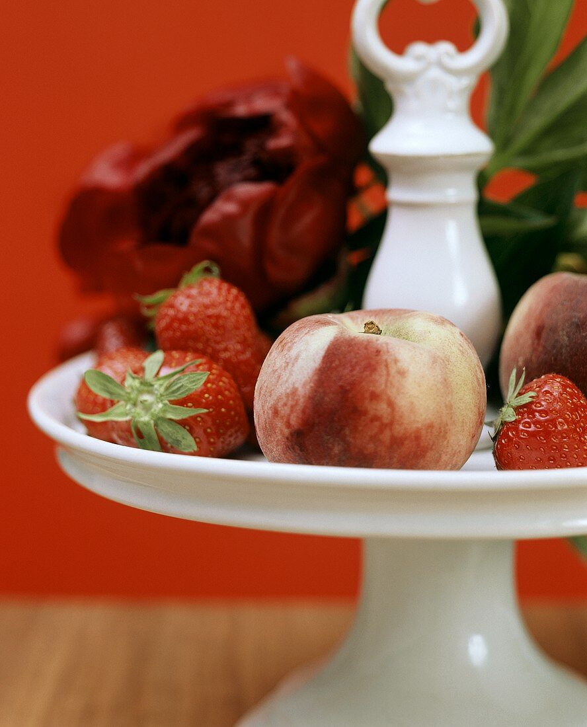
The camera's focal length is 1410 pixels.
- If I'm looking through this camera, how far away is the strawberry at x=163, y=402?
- 15 inches
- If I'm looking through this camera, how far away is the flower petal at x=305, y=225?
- 18 inches
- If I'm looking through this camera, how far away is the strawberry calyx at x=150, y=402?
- 15 inches
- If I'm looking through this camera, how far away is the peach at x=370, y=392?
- 14 inches
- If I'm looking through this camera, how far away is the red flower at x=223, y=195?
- 18 inches
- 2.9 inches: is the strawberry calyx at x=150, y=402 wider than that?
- nope
